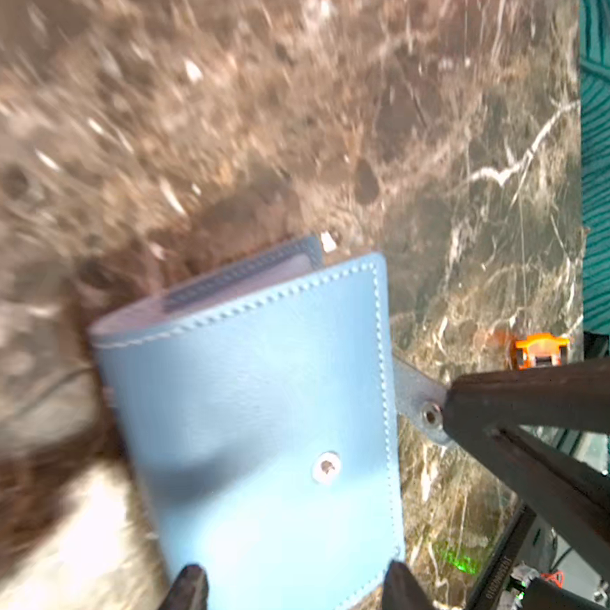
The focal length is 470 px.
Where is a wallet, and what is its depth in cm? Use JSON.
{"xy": [245, 364], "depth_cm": 10.9}
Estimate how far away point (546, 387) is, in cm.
13.3
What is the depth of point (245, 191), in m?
0.138
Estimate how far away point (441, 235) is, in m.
0.224
